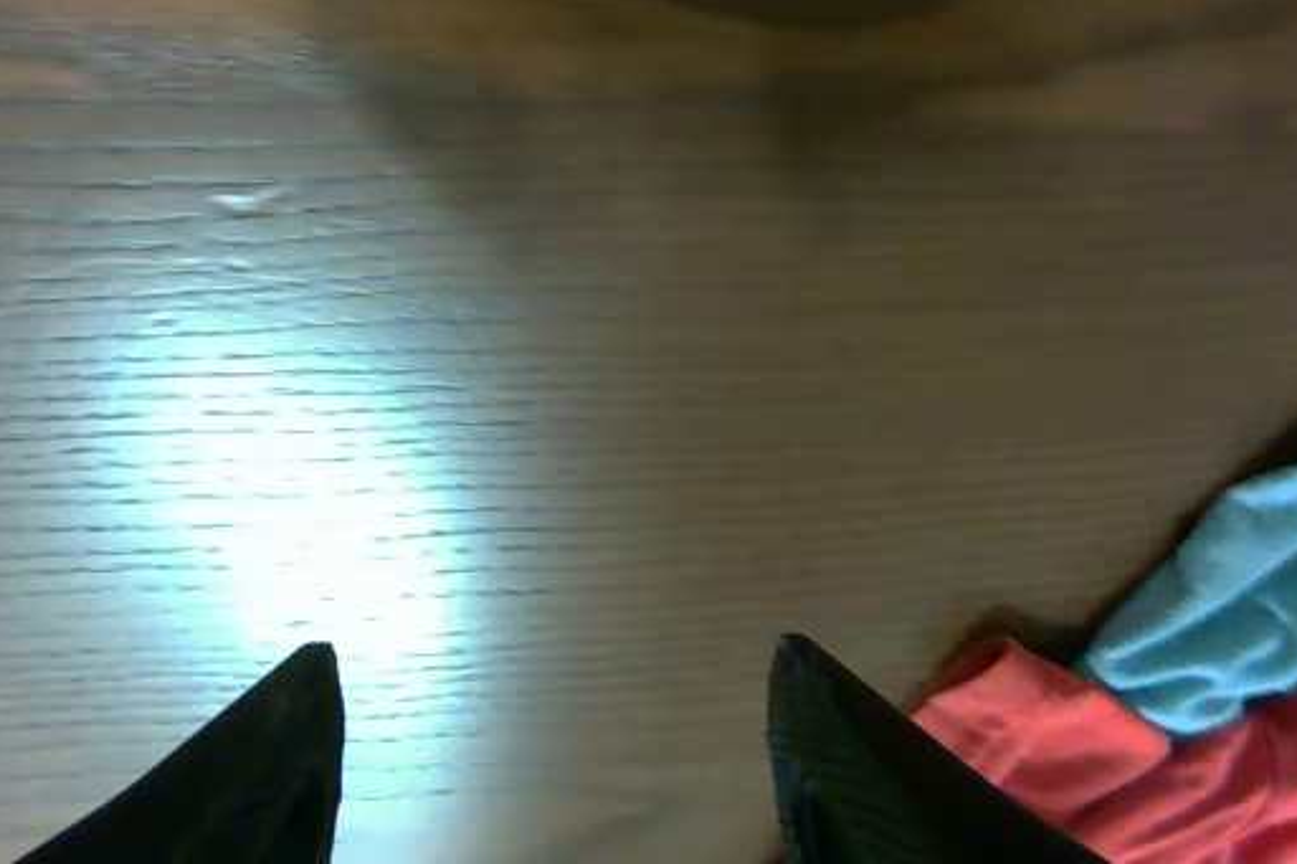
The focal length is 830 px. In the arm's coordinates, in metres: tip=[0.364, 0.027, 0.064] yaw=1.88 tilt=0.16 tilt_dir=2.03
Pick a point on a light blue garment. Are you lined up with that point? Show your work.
Light blue garment: at (1242, 624)
Where the gripper would land: (490, 432)
Error right in the picture ≈ 0.180 m
Error up in the picture ≈ -0.058 m
Picture right, in the arm's axes = (cos(yaw), sin(yaw)) = (cos(1.88), sin(1.88)) = (-0.304, 0.953)
Picture up, in the arm's axes = (-sin(yaw), cos(yaw)) = (-0.953, -0.304)
Move = error right · picture right + error up · picture up = 0.180 · (-0.304, 0.953) + (-0.058) · (-0.953, -0.304) = (0.001, 0.189) m
Target = tip + move = (0.364, 0.027) + (0.001, 0.189) = (0.365, 0.216) m
Distance to move = √(0.001² + 0.189²) = 0.189 m
Lined up (within 0.02 m)? 0.189 ≥ 0.02, so no
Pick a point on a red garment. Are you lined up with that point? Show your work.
Red garment: at (1252, 796)
Where the gripper would land: (490, 432)
Error right in the picture ≈ 0.188 m
Error up in the picture ≈ -0.103 m
Picture right, in the arm's axes = (cos(yaw), sin(yaw)) = (cos(1.88), sin(1.88)) = (-0.304, 0.953)
Picture up, in the arm's axes = (-sin(yaw), cos(yaw)) = (-0.953, -0.304)
Move = error right · picture right + error up · picture up = 0.188 · (-0.304, 0.953) + (-0.103) · (-0.953, -0.304) = (0.041, 0.210) m
Target = tip + move = (0.364, 0.027) + (0.041, 0.210) = (0.405, 0.237) m
Distance to move = √(0.041² + 0.210²) = 0.214 m
Lined up (within 0.02 m)? 0.214 ≥ 0.02, so no
